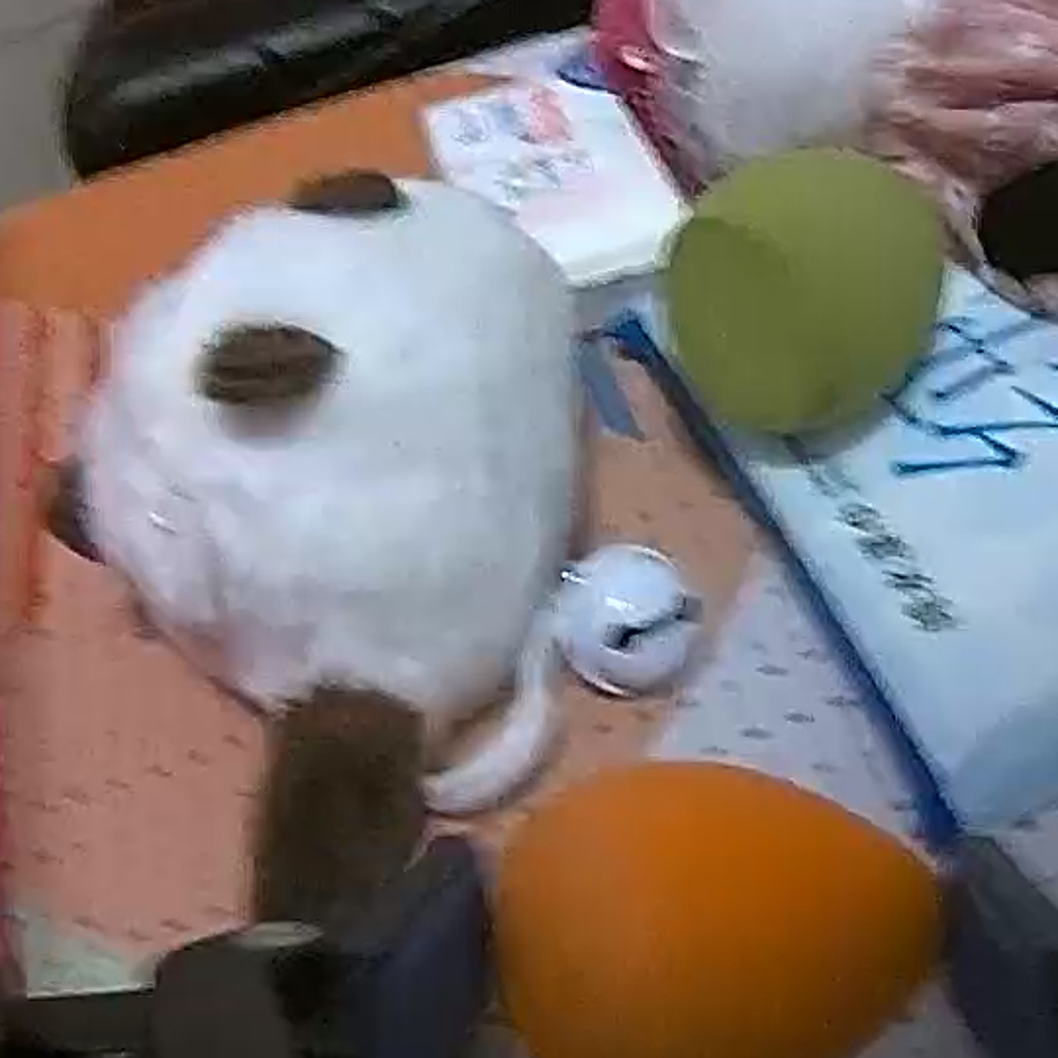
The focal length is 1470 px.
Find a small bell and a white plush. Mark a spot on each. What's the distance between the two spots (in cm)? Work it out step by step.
Small bell: at (629, 625), depth ≈ 20.6 cm
White plush: at (336, 479), depth ≈ 18.1 cm
Offset in the image plane ≈ 4.1 cm
Depth offset = 20.6 - 18.1 = 2.5 cm
Total distance = √(offset in the image plane² + depth offset²) = √(4.1² + 2.5²) = 4.8 cm
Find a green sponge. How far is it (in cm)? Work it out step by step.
Location: (806, 292)
Edges: (756, 440), (844, 149)
Size in pixels = √((844 - 756)² + (440 - 149)²) = 304 px
Physical size ≈ 4.7 cm
Depth = focal length · physical size / size in pixels = 1470 · 4.7 / 304 = 22.7 cm
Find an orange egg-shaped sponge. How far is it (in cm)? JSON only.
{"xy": [718, 959], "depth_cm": 13.6}
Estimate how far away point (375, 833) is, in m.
0.18
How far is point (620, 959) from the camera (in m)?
0.14
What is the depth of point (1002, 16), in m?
0.24
